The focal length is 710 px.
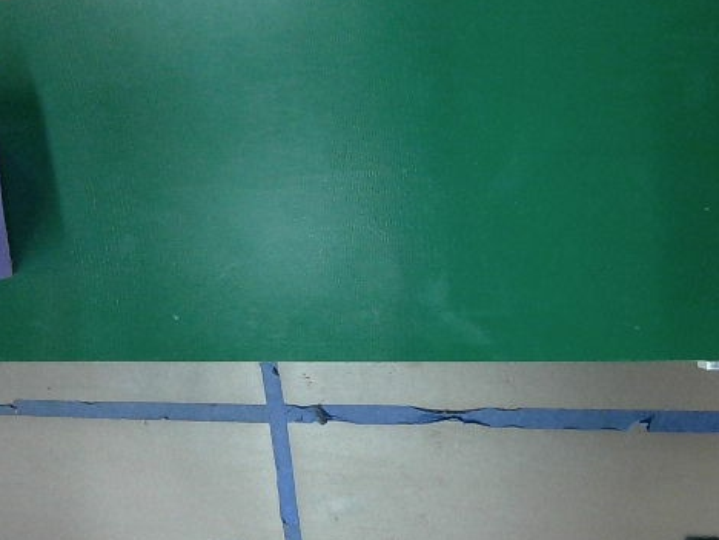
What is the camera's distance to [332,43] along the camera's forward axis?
9.77 inches

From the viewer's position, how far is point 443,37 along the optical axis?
0.23 metres

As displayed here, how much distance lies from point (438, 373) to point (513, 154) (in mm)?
135

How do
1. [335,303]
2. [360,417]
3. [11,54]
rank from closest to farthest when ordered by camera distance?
[335,303] < [11,54] < [360,417]

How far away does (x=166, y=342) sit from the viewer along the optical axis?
0.29 m

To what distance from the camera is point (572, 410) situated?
313mm

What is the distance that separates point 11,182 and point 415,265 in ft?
0.59

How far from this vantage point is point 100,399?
1.359 feet

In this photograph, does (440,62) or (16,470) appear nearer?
(440,62)

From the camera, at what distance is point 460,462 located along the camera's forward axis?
0.34m

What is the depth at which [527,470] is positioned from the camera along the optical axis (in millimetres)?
327

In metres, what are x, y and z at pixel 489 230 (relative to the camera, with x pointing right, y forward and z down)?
(0.044, 0.238, -0.013)

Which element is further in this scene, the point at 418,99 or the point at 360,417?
the point at 360,417

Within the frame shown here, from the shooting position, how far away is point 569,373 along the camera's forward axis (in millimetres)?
310

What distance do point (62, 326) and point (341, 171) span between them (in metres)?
0.15

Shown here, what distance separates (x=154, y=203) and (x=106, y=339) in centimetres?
6.4

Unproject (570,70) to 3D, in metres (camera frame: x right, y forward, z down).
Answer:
(0.066, 0.221, -0.063)

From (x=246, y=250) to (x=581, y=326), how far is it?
0.13 m

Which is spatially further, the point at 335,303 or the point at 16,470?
the point at 16,470

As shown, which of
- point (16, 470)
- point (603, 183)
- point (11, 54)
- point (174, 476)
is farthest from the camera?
point (16, 470)

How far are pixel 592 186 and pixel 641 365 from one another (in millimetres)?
111

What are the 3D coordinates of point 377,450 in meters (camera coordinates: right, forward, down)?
(0.009, 0.354, 0.090)

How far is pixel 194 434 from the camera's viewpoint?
39.5 cm
